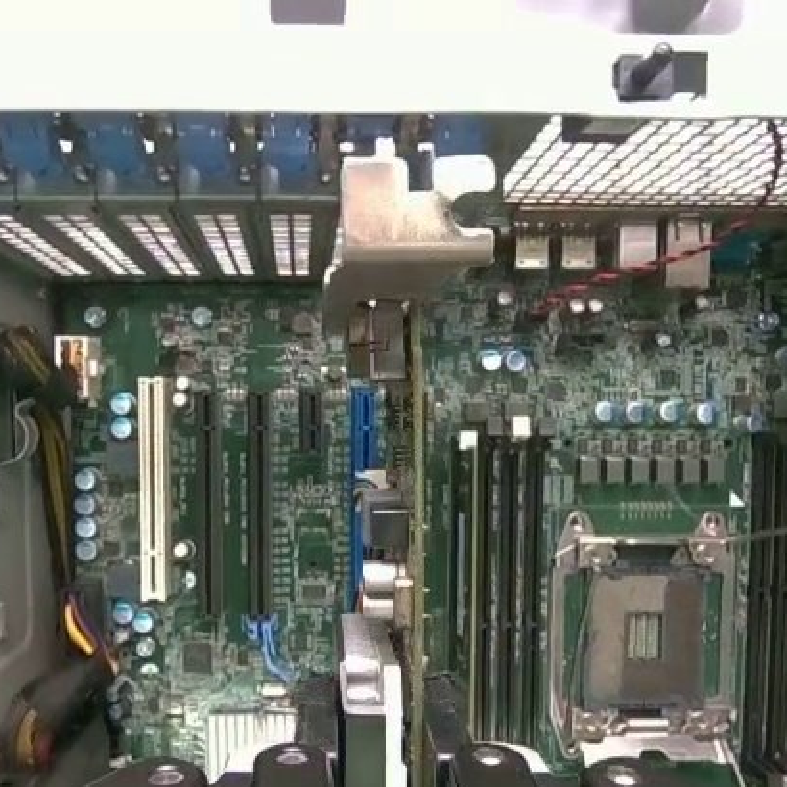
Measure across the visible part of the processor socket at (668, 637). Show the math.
Physical span ~ 7.8 cm
Edges: (550, 636), (734, 639)
Span in the image = sqrt((734 - 550)**2 + (639 - 636)**2) = 184 px
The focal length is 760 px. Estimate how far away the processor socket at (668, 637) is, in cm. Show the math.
Depth = focal length * physical span / span in the image = 760 * 7.8 / 184 = 32.2 cm
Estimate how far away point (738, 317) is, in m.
0.305
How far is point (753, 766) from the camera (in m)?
0.309
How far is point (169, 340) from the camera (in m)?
0.289
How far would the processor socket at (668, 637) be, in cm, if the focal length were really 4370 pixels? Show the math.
Depth = focal length * physical span / span in the image = 4370 * 7.8 / 184 = 185.2 cm
